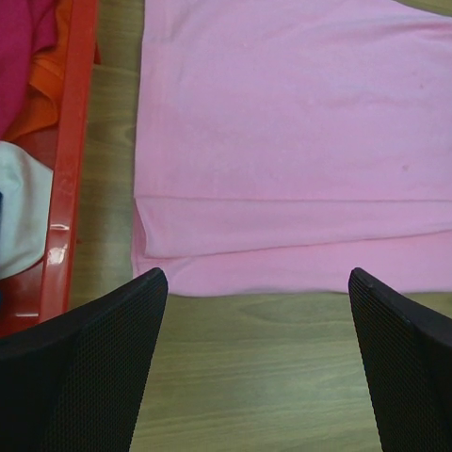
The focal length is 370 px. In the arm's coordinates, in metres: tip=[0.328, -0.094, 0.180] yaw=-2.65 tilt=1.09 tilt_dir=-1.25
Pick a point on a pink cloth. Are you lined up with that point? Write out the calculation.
Pink cloth: at (321, 138)
Spot straight below the gripper: (200, 288)
Error right in the picture ≈ 0.110 m
Error up in the picture ≈ 0.143 m
Picture right, in the arm's axes = (cos(yaw), sin(yaw)) = (cos(-2.65), sin(-2.65)) = (-0.882, -0.472)
Picture up, in the arm's axes = (-sin(yaw), cos(yaw)) = (0.472, -0.882)
Move = error right * picture right + error up * picture up = 0.110 * (-0.882, -0.472) + 0.143 * (0.472, -0.882) = (-0.030, -0.178) m
Target = tip + move = (0.328, -0.094) + (-0.030, -0.178) = (0.298, -0.272) m
Length of the move = sqrt((-0.030)^2 + (-0.178)^2) = 0.181 m
Lined up (within 0.02 m)? 0.181 >= 0.02, so no
